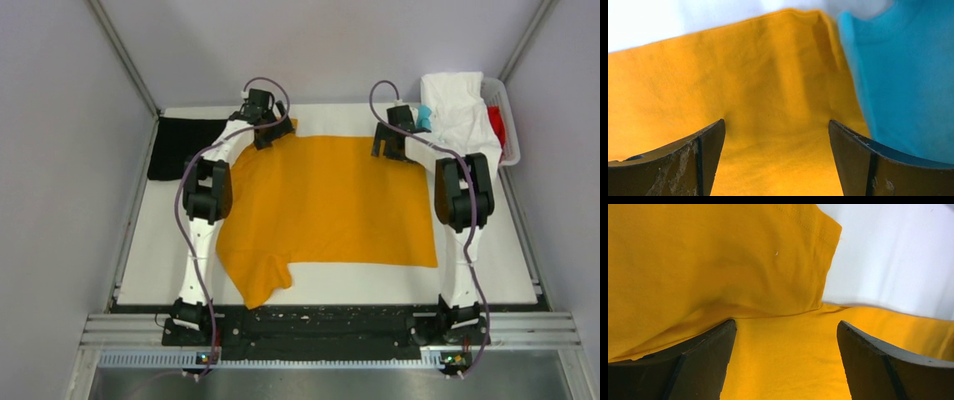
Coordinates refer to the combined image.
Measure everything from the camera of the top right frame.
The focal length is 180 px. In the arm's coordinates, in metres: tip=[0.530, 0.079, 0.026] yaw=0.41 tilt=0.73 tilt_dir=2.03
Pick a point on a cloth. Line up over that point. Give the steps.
Cloth: pixel (730, 73)
Where the gripper would land: (776, 122)
Offset right in the picture ~ -0.039 m
Offset up in the picture ~ 0.041 m
Picture right, in the arm's axes = (cos(yaw), sin(yaw)) = (cos(0.41), sin(0.41)) = (0.917, 0.399)
Picture up, in the arm's axes = (-sin(yaw), cos(yaw)) = (-0.399, 0.917)
Move = offset right * picture right + offset up * picture up = -0.039 * (0.917, 0.399) + 0.041 * (-0.399, 0.917) = (-0.052, 0.022) m
Goal = tip + move = (0.530, 0.079) + (-0.052, 0.022) = (0.478, 0.101) m
Distance to move = sqrt((-0.052)**2 + 0.022**2) = 0.056 m
Lined up to begin with (within 0.02 m)? 0.056 >= 0.02, so no
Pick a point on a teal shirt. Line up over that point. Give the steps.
Teal shirt: pixel (906, 81)
Where the gripper would land: (776, 122)
Offset right in the picture ~ 0.104 m
Offset up in the picture ~ 0.036 m
Picture right, in the arm's axes = (cos(yaw), sin(yaw)) = (cos(0.41), sin(0.41)) = (0.917, 0.399)
Picture up, in the arm's axes = (-sin(yaw), cos(yaw)) = (-0.399, 0.917)
Move = offset right * picture right + offset up * picture up = 0.104 * (0.917, 0.399) + 0.036 * (-0.399, 0.917) = (0.081, 0.075) m
Goal = tip + move = (0.530, 0.079) + (0.081, 0.075) = (0.611, 0.154) m
Distance to move = sqrt(0.081**2 + 0.075**2) = 0.110 m
Lined up to begin with (within 0.02 m)? 0.110 >= 0.02, so no
